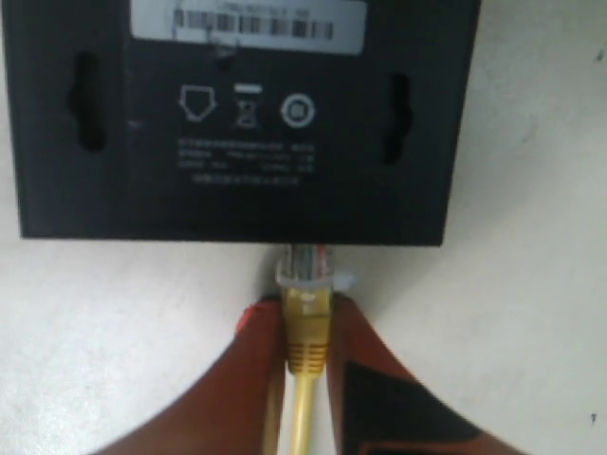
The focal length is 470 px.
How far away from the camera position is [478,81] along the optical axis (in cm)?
11.3

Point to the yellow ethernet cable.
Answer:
(305, 328)

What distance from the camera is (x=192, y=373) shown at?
0.414 feet

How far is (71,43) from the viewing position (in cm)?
7.5

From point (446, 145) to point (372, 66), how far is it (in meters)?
0.020

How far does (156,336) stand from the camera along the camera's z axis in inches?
4.80

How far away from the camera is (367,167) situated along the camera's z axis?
0.278ft

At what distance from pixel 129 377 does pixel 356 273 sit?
6.6 centimetres

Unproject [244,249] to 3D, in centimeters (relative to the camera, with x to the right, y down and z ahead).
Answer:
(-1.5, 1.1, 11.8)

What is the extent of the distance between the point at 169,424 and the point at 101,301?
0.061 meters

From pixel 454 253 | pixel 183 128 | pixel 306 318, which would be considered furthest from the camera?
pixel 454 253

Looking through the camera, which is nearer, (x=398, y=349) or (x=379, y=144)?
(x=379, y=144)

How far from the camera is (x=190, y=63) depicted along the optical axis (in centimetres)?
7.7

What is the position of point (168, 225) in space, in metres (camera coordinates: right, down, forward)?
(-0.024, 0.003, 0.084)

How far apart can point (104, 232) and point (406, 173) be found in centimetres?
5.5

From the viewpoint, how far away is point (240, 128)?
0.264 feet

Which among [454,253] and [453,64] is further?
[454,253]

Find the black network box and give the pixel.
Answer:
[236,113]

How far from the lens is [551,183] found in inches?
4.83
